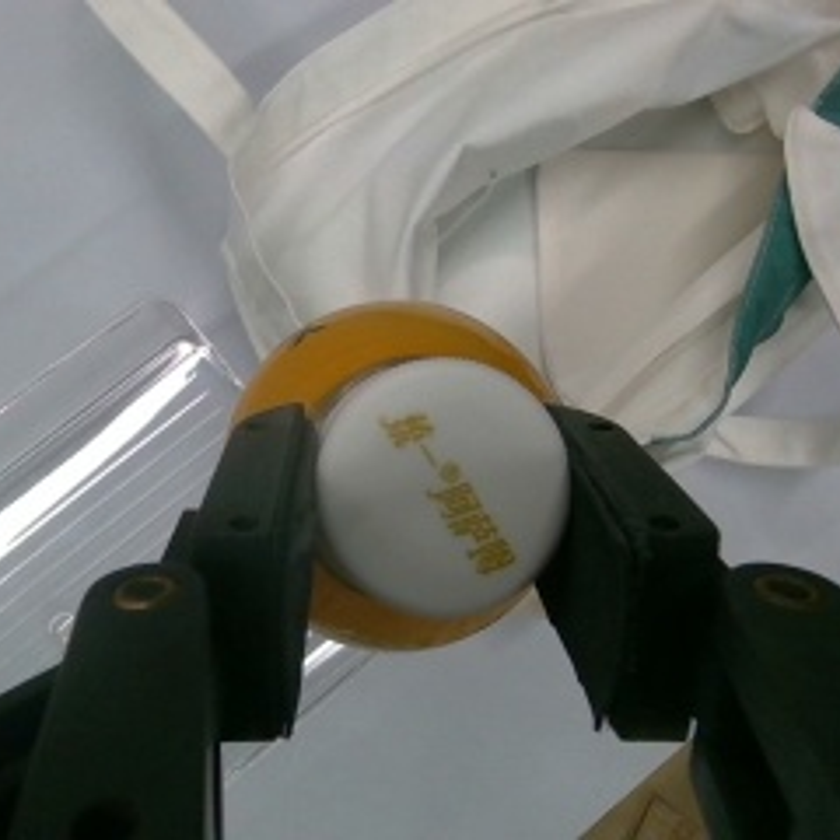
**To get to the bag @ x=593, y=169 in this view, which way must the white cap @ x=439, y=477 slide, left or right?
[1] left
[2] right**
2

**if the fingers only open to 5 centimeters, is the white cap @ x=439, y=477 too wide for them?
[1] No
[2] Yes**
1

**What depth direction, closer to the camera or farther from it, takes the bag @ x=593, y=169 to the white cap @ x=439, y=477?
[1] farther
[2] closer**
2

**When the bag @ x=593, y=169 is moved to the white cap @ x=439, y=477, is the motion up or down in the image?
[1] up
[2] down**
2

